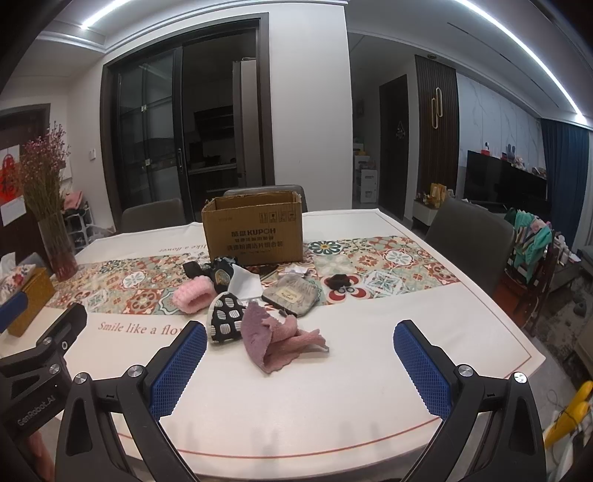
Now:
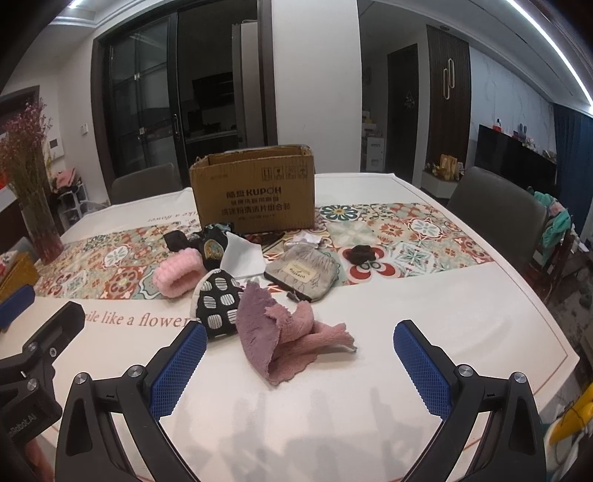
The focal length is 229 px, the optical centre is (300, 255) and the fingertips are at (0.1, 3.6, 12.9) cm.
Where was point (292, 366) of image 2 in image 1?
[281, 360]
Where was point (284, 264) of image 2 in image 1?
[277, 289]
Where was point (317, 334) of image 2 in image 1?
[299, 336]
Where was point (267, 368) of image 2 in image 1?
[262, 359]
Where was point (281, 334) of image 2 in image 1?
[272, 335]
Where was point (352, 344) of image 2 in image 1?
[325, 344]
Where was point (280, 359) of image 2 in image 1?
[272, 355]
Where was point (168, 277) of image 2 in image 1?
[186, 297]
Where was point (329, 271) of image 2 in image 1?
[311, 294]
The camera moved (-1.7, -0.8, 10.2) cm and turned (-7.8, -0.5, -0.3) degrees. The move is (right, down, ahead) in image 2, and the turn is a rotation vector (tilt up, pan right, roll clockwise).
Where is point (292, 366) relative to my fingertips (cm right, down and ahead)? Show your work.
Same point in image 1: (281, 360)
Lens distortion: small
Corrected for the turn = (281, 360) rotated by (7.8, 0.5, 0.3) degrees = (283, 324)
Parallax in y = 324 − 366 = -42 px
Pixels from centre = 324 − 255 = 69 px
Depth = (focal length × move down − pixels from centre × move ahead) / parallax = (229 × (-0.8) − 69 × 10.2) / (-42) = (-183.2 − 703.8) / (-42) = -887 / (-42) = 21.1 cm
Right of the camera ≈ -0.8 cm
Down from the camera ≈ 11.2 cm
Offset = (right, down, depth) − fingertips = (-0.8, 11.2, 21.1) − (0.1, 3.6, 12.9) = (-0.9, 7.6, 8.2) cm
If I closed now, would that point be between the fingertips? no
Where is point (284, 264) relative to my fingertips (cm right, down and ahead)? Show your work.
Same point in image 1: (277, 289)
Lens distortion: small
Corrected for the turn = (277, 289) rotated by (7.8, 0.5, 0.3) degrees = (279, 257)
Parallax in y = 257 − 264 = -7 px, too small to triangulate
Estimated depth ≈ 35.1 cm
Right of the camera = (x − centre x) × depth / focal length = (284 − 300) × 35.1 / 229 = -2.5 cm
Down from the camera = (y − centre y) × depth / focal length = (264 − 255) × 35.1 / 229 = 1.4 cm
Offset = (right, down, depth) − fingertips = (-2.5, 1.4, 35.1) − (0.1, 3.6, 12.9) = (-2.6, -2.2, 22.2) cm
If I closed now, would that point be between the fingertips? no
